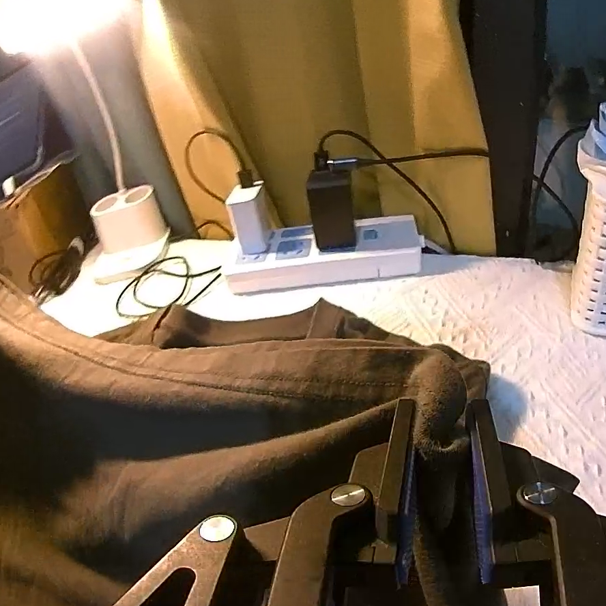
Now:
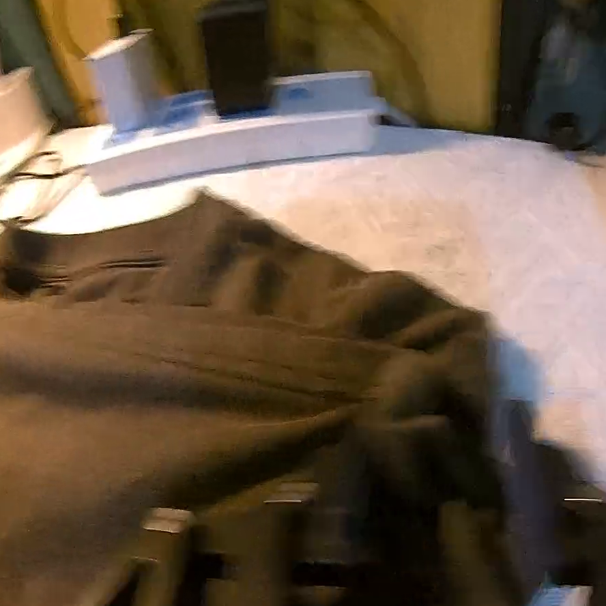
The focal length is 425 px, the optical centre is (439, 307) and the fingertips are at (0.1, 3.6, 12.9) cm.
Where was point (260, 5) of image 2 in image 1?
[345, 180]
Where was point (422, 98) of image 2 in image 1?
[448, 234]
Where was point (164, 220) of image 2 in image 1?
[295, 315]
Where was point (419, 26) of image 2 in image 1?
[443, 188]
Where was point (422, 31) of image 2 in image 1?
[445, 191]
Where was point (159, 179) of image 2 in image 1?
[281, 288]
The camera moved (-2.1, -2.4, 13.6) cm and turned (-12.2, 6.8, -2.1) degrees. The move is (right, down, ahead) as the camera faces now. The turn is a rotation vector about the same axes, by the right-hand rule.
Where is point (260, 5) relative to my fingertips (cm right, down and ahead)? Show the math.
In image 1: (345, 180)
Lens distortion: too large to triangulate
Estimated depth ≈ 15.5 cm
Right of the camera ≈ -8.8 cm
Down from the camera ≈ -14.9 cm
From the fingertips = (right, down, depth) - fingertips = (-8.8, -14.9, 15.5) - (0.1, 3.6, 12.9) = (-8.9, -18.5, 2.6) cm
Would closing now pinch that exact spot? no
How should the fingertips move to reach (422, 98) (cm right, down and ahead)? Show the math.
In image 1: (448, 234)
Lens distortion: too large to triangulate
Estimated depth ≈ 23.1 cm
Right of the camera ≈ -1.0 cm
Down from the camera ≈ -12.5 cm
From the fingertips = (right, down, depth) - fingertips = (-1.0, -12.5, 23.1) - (0.1, 3.6, 12.9) = (-1.1, -16.1, 10.2) cm
Would closing now pinch that exact spot? no
